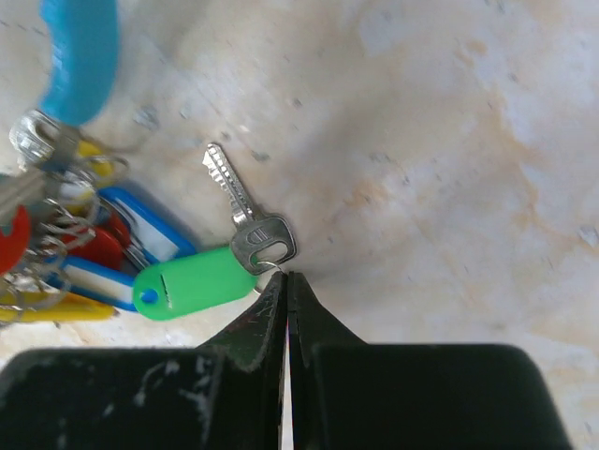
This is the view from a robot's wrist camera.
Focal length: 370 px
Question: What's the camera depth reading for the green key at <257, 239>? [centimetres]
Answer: 14.2

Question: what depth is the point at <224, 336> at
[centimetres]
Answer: 8.3

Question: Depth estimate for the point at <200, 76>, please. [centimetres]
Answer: 12.5

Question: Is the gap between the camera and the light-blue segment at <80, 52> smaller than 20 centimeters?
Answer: yep

